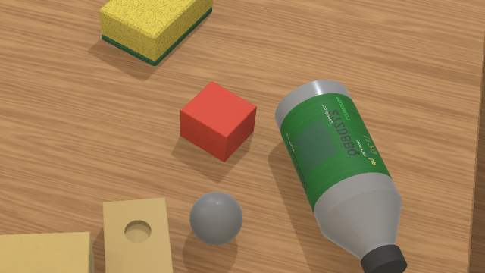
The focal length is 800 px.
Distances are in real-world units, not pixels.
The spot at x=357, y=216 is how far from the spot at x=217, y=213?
3.9 inches
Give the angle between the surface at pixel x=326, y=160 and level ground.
36°
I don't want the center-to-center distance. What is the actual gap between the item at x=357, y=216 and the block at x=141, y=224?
4.1 inches
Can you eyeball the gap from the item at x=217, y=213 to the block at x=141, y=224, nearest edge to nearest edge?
0.6 inches
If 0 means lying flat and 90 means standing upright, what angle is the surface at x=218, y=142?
90°
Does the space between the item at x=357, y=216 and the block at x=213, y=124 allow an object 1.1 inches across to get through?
no
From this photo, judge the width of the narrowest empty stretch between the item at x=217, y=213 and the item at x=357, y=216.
2.0 inches
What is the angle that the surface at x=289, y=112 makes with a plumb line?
32°
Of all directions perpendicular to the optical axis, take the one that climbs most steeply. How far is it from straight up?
50°
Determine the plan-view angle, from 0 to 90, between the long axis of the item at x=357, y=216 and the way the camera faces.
21°
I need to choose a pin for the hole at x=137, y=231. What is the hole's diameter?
0.8 inches
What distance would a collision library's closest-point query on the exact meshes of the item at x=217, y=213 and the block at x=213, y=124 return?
1.9 inches
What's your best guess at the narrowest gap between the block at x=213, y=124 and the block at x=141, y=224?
2.8 inches
